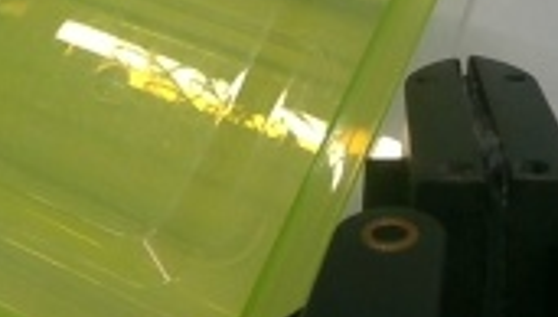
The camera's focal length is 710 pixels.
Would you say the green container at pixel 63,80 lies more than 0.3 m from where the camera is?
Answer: no
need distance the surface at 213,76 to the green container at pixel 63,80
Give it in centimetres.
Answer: That's roughly 3.9 cm.
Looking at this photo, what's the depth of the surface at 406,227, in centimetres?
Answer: 7.4 cm.
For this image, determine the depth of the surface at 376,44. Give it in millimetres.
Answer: I'd estimate 169 mm.
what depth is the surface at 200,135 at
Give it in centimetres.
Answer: 17.5 cm or so.
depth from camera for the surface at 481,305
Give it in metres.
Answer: It's roughly 0.080 m from the lens.
